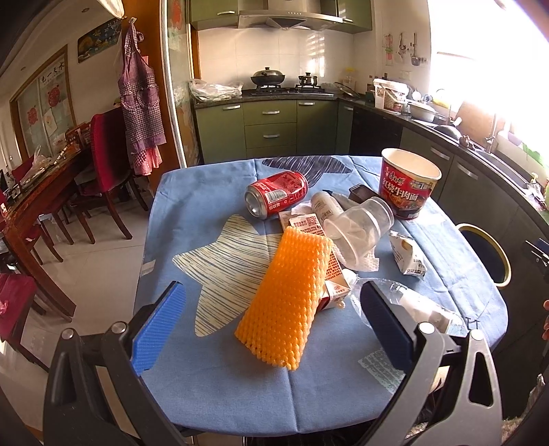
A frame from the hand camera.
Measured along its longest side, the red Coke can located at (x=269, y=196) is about 12.1 cm.
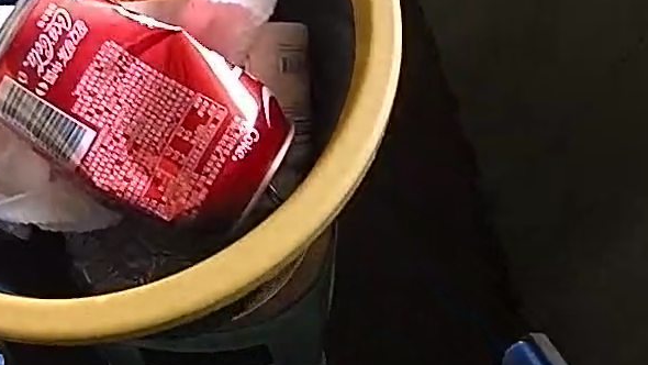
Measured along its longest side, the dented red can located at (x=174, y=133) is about 11.0 cm.
